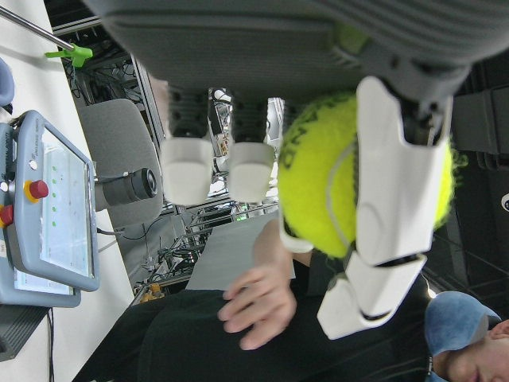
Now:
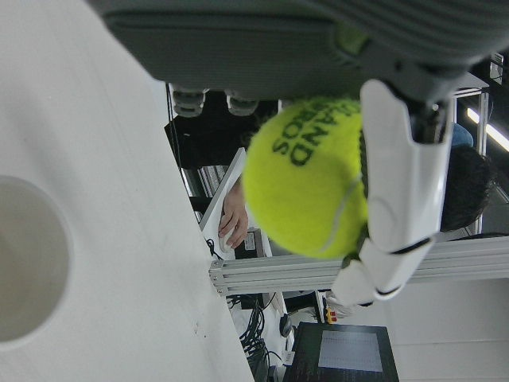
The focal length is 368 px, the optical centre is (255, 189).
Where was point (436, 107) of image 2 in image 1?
on the gripper
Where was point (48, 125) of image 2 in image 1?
out of view
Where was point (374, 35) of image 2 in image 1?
on the gripper
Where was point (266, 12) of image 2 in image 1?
on the gripper
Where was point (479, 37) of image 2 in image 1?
on the gripper
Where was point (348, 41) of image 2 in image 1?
on the gripper
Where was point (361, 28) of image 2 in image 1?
on the gripper
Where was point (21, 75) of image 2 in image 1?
out of view
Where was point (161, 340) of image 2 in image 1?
out of view
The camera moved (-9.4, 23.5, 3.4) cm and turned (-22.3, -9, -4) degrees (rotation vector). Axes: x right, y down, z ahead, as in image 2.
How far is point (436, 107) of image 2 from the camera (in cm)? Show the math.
Same point in image 1: it moves with the camera, so can't triangulate
Depth by eye ≈ 7.7 cm
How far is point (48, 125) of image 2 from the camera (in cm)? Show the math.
Same point in image 1: out of view, so can't triangulate
Depth by eye ≈ 35.9 cm
